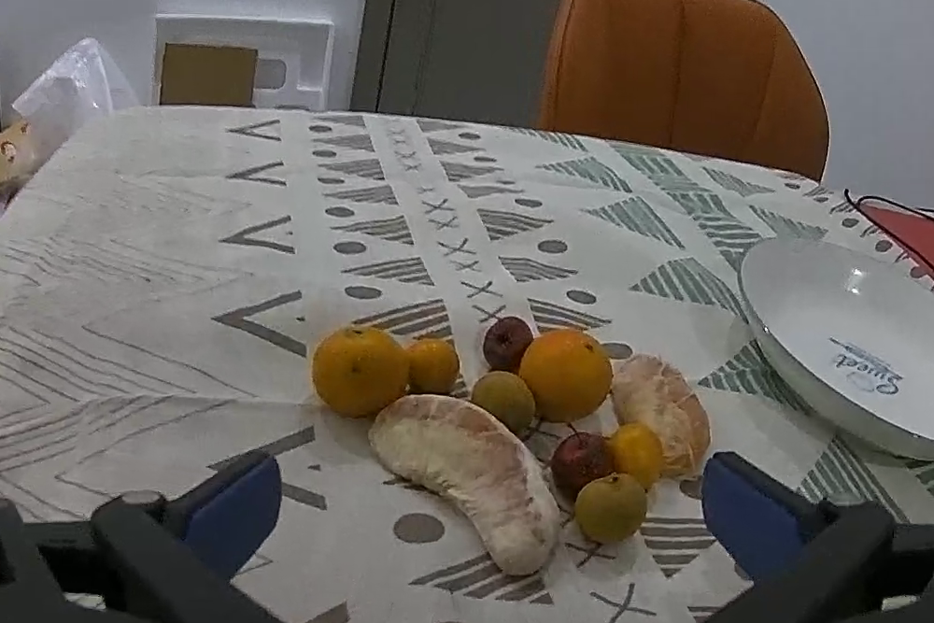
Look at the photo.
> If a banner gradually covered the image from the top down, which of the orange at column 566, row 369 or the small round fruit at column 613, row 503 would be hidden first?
the orange
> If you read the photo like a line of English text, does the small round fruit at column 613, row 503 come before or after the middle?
after
